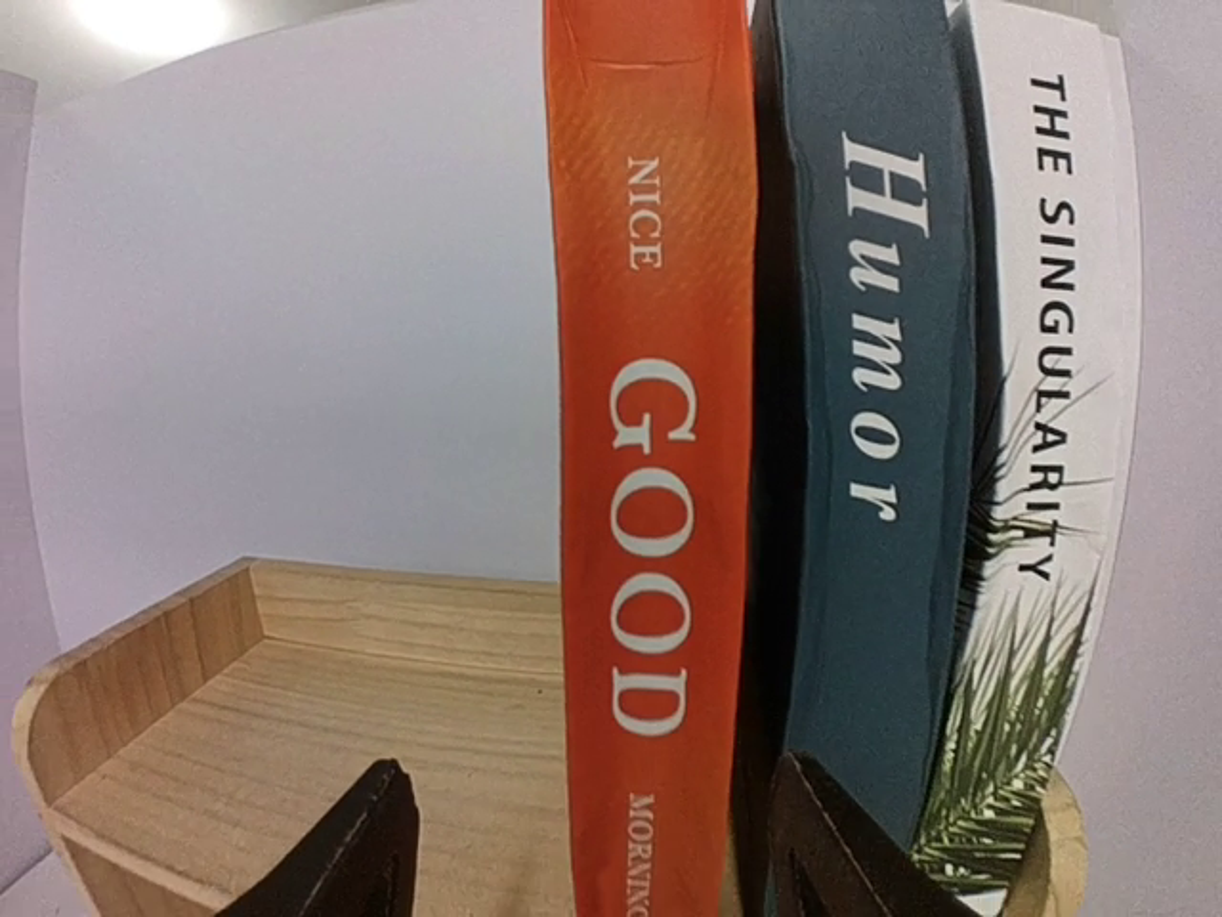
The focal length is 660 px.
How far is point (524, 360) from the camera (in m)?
0.503
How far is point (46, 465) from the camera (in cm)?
58.6
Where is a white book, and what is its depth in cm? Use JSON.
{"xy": [1045, 94], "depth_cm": 11.2}
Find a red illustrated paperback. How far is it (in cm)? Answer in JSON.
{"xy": [652, 119], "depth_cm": 11.0}
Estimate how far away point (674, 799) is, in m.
0.128
